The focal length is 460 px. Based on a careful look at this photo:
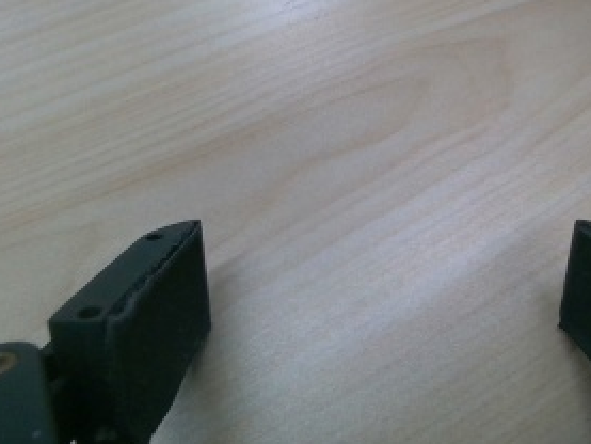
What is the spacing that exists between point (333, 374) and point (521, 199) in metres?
0.066

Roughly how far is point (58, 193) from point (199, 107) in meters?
0.045

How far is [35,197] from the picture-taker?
0.130 meters

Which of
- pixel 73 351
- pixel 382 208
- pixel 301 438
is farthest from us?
pixel 382 208

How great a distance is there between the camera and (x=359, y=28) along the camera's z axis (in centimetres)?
14.8

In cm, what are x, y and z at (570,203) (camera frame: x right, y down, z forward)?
(7.3, -0.5, 11.6)

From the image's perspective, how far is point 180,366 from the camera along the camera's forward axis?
8.4cm

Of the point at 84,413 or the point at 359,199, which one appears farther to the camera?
the point at 359,199

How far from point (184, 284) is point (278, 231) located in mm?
38

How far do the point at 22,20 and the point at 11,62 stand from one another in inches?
0.75

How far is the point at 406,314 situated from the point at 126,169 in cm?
8.4

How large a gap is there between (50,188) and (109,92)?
34 millimetres

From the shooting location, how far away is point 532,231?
0.372 feet

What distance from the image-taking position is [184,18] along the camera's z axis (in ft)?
0.511

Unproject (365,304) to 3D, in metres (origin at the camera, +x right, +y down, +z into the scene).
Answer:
(0.017, 0.020, 0.110)

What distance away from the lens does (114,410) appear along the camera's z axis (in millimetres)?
67

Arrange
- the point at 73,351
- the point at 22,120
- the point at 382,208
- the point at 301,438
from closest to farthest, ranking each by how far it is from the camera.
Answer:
the point at 73,351, the point at 301,438, the point at 382,208, the point at 22,120

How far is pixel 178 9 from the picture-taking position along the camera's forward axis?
0.519 feet

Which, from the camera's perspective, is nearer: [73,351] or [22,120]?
[73,351]

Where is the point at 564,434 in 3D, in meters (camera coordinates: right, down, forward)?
(0.057, 0.045, 0.093)

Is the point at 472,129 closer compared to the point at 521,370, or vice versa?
the point at 521,370

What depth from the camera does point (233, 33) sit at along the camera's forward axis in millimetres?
151

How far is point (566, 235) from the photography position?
0.368 ft
